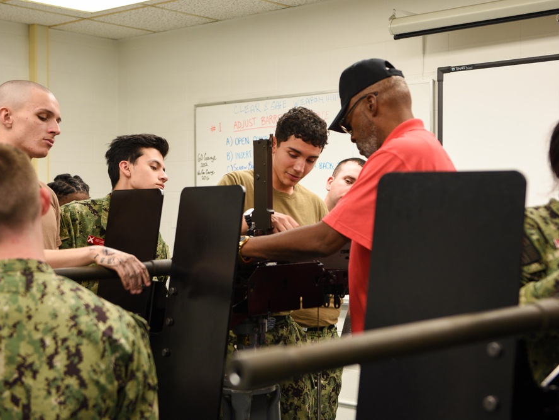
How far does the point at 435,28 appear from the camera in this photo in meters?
4.06

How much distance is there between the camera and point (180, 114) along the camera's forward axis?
5512 mm

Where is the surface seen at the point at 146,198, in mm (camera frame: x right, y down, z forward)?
(-371, -32, 1886)

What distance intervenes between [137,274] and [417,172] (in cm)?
71

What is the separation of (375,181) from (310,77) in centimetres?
326

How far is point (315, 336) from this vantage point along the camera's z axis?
8.98 feet

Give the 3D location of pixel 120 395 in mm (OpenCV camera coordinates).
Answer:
(-286, 334, 1219)

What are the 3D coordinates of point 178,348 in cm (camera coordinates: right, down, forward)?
(-24, 34, 164)

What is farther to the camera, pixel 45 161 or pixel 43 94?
pixel 45 161

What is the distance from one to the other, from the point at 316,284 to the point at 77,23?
415 cm

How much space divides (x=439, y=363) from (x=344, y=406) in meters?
3.13

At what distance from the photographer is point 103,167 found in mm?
5766

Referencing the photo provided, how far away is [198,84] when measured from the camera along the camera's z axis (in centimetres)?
543

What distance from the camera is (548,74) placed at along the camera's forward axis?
3805 mm

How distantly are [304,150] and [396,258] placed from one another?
1316 mm

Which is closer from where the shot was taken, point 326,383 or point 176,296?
point 176,296

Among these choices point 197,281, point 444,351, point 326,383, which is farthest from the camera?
point 326,383

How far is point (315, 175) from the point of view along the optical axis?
186 inches

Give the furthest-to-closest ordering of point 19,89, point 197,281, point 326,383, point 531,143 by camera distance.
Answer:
point 531,143 → point 326,383 → point 19,89 → point 197,281

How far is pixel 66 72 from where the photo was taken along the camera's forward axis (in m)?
5.55

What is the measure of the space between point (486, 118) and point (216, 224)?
288 cm

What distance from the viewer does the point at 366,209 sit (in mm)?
1647
